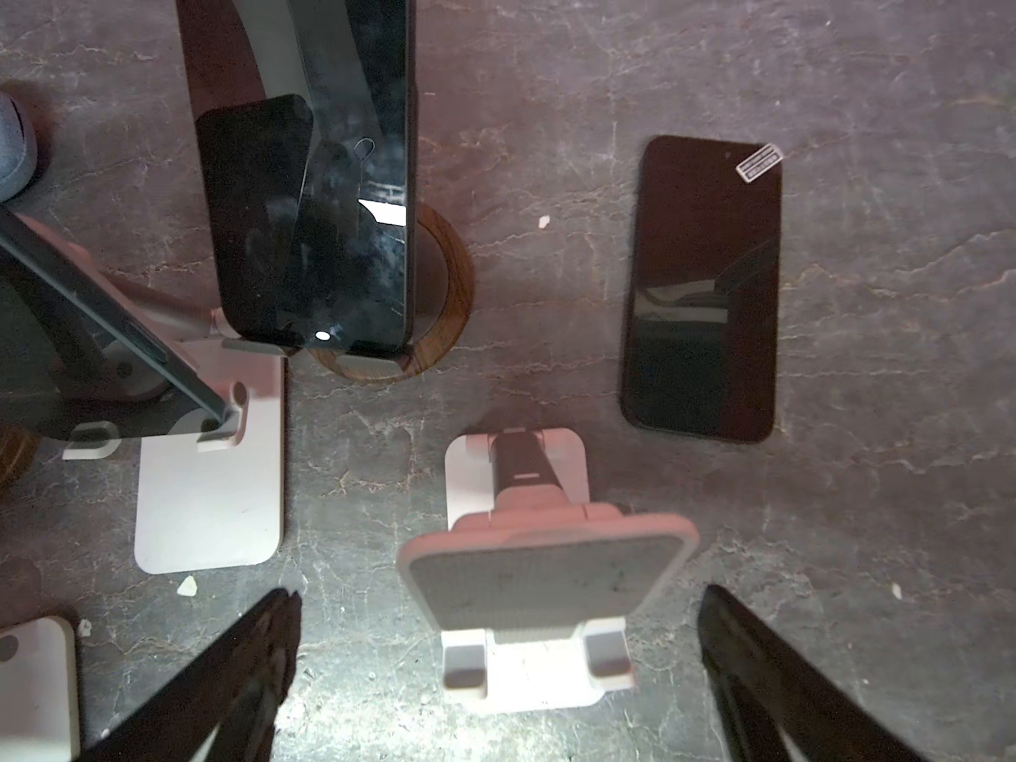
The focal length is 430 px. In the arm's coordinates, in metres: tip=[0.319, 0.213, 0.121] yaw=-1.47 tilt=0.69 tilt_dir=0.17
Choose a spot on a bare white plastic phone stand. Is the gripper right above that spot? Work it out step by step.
Bare white plastic phone stand: at (547, 580)
Going straight down, the gripper lands at: (487, 603)
Gap right in the picture ~ 0.014 m
Gap up in the picture ~ 0.006 m
Picture right, in the arm's axes = (cos(yaw), sin(yaw)) = (cos(-1.47), sin(-1.47)) = (0.101, -0.995)
Picture up, in the arm's axes = (-sin(yaw), cos(yaw)) = (0.995, 0.101)
Move = gap right * picture right + gap up * picture up = 0.014 * (0.101, -0.995) + 0.006 * (0.995, 0.101) = (0.007, -0.013) m
Target = tip + move = (0.319, 0.213) + (0.007, -0.013) = (0.326, 0.200) m
Distance to move = sqrt(0.007**2 + (-0.013)**2) = 0.015 m
Lined up (within 0.02 m)? 0.015 < 0.02, so yes
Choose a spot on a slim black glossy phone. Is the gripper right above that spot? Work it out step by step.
Slim black glossy phone: at (701, 291)
Going straight down, the gripper lands at: (487, 603)
Gap right in the picture ~ 0.104 m
Gap up in the picture ~ 0.112 m
Picture right, in the arm's axes = (cos(yaw), sin(yaw)) = (cos(-1.47), sin(-1.47)) = (0.101, -0.995)
Picture up, in the arm's axes = (-sin(yaw), cos(yaw)) = (0.995, 0.101)
Move = gap right * picture right + gap up * picture up = 0.104 * (0.101, -0.995) + 0.112 * (0.995, 0.101) = (0.122, -0.092) m
Target = tip + move = (0.319, 0.213) + (0.122, -0.092) = (0.441, 0.121) m
Distance to move = sqrt(0.122**2 + (-0.092)**2) = 0.153 m
Lined up (within 0.02 m)? 0.153 >= 0.02, so no
